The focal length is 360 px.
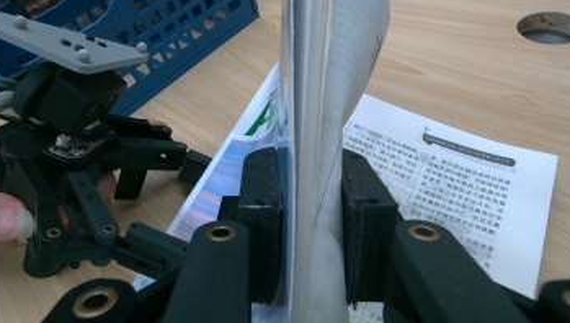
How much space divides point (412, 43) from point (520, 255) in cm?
20.7

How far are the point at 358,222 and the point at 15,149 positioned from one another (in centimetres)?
18.9

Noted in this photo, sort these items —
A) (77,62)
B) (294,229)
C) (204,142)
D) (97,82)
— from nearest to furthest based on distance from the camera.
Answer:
(294,229) < (77,62) < (97,82) < (204,142)

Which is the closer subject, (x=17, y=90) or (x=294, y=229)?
(x=294, y=229)

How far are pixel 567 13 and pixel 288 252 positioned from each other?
1.228 ft

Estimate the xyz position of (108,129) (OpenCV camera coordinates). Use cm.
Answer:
(-11.1, -2.0, 21.8)

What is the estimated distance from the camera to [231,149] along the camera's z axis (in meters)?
0.271

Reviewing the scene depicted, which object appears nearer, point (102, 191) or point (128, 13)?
point (102, 191)

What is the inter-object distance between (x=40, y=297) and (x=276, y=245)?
0.234 metres

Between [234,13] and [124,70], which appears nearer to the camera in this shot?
[124,70]

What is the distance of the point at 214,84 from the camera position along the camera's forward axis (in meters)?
0.344

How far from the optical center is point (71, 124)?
18.6 centimetres

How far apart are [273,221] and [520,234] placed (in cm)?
18.8

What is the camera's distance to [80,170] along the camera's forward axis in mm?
196

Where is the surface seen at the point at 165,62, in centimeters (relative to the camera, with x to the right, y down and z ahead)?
(-11.8, -9.8, 34.4)

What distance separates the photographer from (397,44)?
33.1 centimetres

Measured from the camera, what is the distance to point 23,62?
0.339 metres

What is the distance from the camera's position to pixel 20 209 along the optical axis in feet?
0.576

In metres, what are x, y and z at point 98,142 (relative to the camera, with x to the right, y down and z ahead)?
(-0.112, -0.011, 0.208)

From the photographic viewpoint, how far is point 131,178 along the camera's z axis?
250 mm

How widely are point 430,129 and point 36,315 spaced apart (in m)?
0.294

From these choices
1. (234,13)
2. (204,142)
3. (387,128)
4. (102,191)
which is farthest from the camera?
(234,13)

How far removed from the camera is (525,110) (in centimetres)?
25.7
